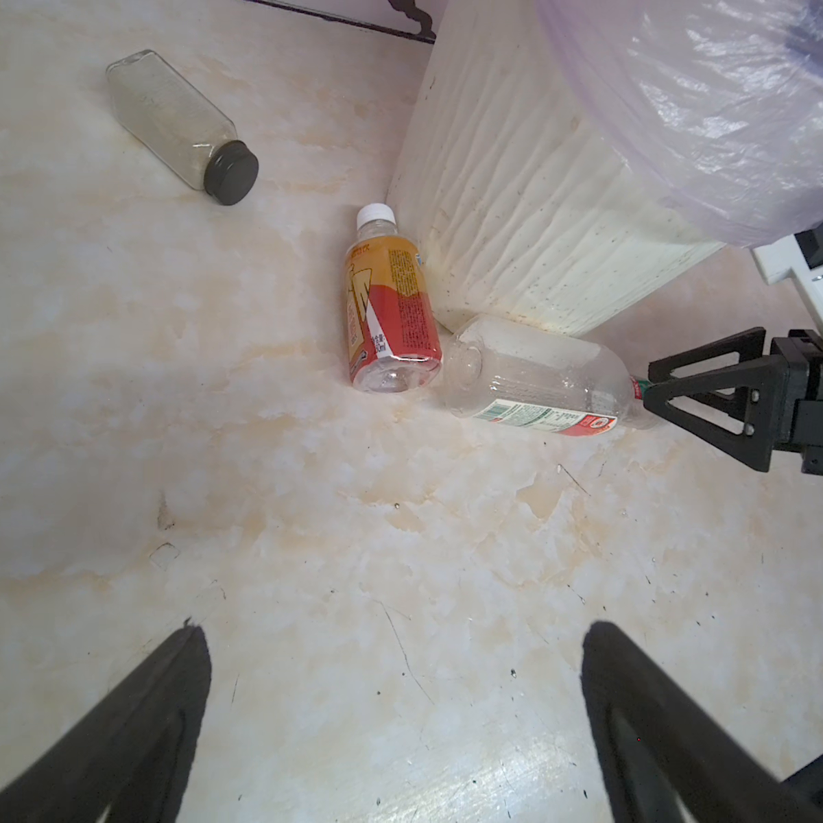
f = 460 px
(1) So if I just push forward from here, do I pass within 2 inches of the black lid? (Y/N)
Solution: N.
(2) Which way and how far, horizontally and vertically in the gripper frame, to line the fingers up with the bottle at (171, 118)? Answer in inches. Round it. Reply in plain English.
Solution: The gripper should go 6 inches left and 4 inches up.
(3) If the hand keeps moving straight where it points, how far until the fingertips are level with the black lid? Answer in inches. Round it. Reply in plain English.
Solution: 12 inches forward.
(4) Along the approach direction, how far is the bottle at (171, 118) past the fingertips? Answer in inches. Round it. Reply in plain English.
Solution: Roughly 12 inches ahead of the tips.
